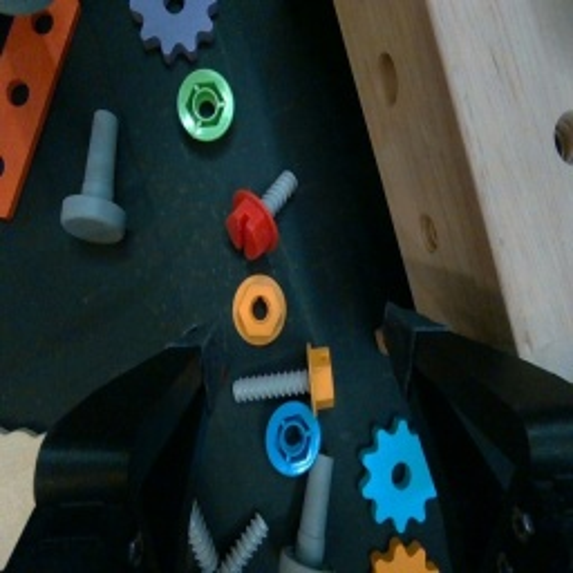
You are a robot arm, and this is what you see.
- nearer item, the surface at x=314, y=23 vs the surface at x=10, y=160: The surface at x=10, y=160
- camera depth of the surface at x=126, y=151: 19.6 cm
- camera depth of the surface at x=59, y=81: 19.5 cm
- straight-line distance the surface at x=10, y=160 to the surface at x=126, y=151: 5.9 cm
- the surface at x=231, y=148 camera depth: 20.4 cm
- distance the surface at x=314, y=23 to the surface at x=231, y=148: 8.1 cm
- distance the surface at x=314, y=435 to the surface at x=16, y=45: 22.7 cm
